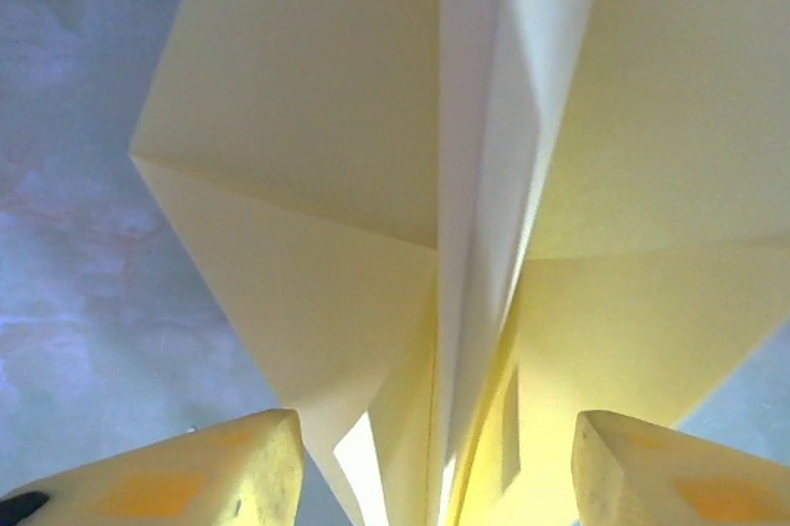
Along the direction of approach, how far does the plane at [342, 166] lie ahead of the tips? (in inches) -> About 1.1 in
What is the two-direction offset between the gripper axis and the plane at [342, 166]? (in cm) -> Left by 1.8 cm; up by 3.0 cm
